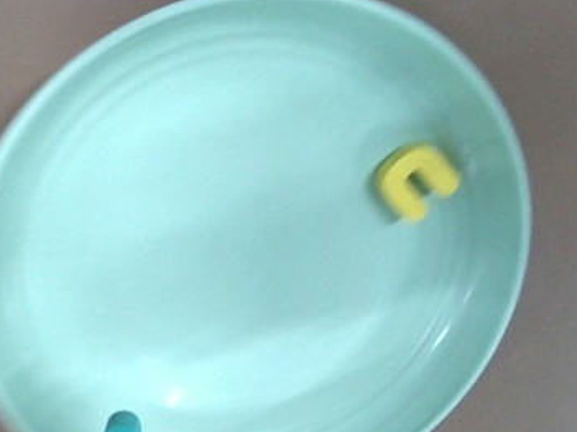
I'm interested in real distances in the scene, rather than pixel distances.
| range point 92,151 to point 426,216 | 4.9 in. |
| farther from viewpoint point 459,197 vs point 160,119 | Point 459,197. |
| spatial distance point 459,197 to point 454,94 | 1.6 in. |
| further back: point 515,59 or point 308,7 | Point 515,59. |
